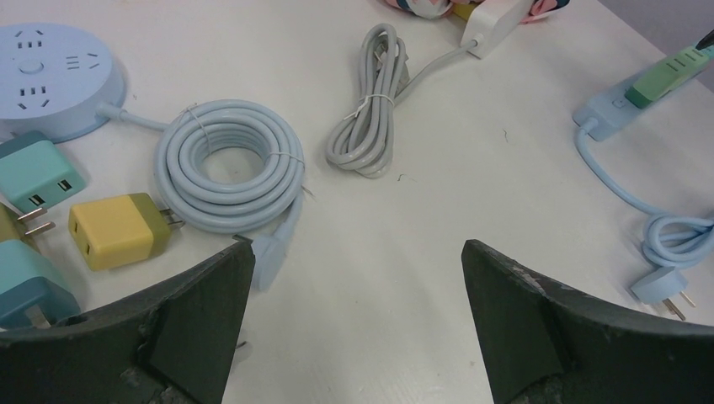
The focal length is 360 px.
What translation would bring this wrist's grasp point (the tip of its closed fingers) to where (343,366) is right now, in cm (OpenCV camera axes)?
(-1.0, 8.8, 8.8)

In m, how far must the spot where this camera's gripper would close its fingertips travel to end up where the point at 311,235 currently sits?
0.14

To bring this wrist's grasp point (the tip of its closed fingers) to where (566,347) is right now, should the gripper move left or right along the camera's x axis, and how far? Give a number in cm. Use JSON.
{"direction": "right", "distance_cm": 4.4}

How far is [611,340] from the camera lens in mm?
61

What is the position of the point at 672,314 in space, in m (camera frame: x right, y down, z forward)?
(0.261, 0.094, 0.304)

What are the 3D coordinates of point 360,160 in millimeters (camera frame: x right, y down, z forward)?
(-2, -35, 295)

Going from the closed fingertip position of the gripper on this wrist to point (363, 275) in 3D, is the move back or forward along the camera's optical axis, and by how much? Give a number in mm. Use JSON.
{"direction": "forward", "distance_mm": 123}

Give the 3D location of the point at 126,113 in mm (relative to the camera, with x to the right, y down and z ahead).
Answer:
(-189, -72, 289)

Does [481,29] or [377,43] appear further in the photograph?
[481,29]

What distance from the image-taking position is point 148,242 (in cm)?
23.0

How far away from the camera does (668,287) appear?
28.0 centimetres

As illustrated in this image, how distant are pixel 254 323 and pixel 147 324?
0.577 ft

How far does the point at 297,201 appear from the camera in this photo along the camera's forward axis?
11.08 inches

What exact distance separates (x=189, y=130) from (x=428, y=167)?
20.2cm

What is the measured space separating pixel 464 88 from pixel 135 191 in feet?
1.10

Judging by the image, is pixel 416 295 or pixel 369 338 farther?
pixel 416 295

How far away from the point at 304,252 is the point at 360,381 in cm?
9.7

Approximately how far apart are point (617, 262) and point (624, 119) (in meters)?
0.17

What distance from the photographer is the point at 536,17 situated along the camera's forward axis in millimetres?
498

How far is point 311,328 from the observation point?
24.6 centimetres

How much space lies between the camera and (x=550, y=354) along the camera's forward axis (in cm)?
8.1

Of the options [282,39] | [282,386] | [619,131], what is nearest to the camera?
[282,386]

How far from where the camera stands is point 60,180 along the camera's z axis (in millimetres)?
248

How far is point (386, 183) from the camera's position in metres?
0.32

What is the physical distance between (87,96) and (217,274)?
0.26 meters

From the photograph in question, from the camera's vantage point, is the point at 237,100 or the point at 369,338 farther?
the point at 237,100

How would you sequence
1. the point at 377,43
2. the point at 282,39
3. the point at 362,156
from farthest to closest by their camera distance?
the point at 282,39
the point at 377,43
the point at 362,156
